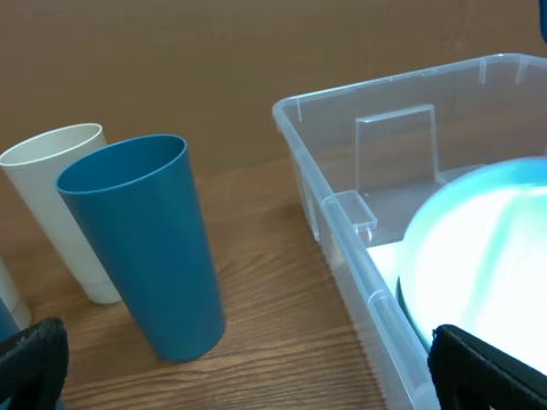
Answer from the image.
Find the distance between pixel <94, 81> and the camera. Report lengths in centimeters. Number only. 51.8
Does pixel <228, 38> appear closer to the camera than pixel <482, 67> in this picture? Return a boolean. false
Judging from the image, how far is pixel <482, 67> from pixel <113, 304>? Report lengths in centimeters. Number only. 47.2
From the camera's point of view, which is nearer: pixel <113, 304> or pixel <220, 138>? pixel <113, 304>
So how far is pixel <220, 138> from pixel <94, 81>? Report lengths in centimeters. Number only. 20.2
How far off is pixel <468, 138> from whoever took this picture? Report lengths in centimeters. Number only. 45.3
